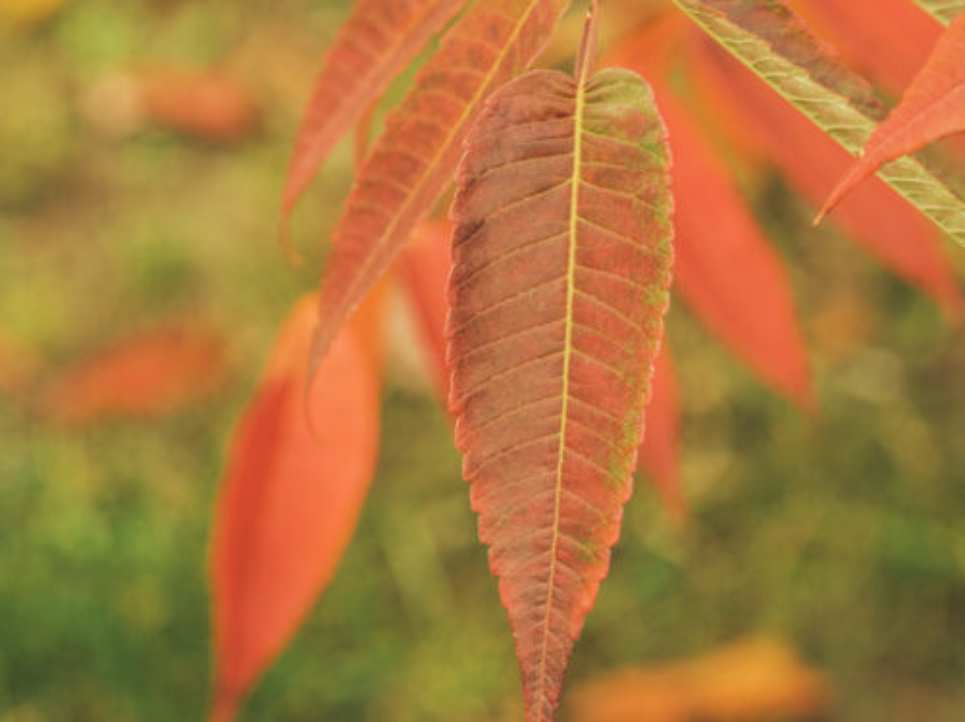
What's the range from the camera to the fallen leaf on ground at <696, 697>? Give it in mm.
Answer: 562
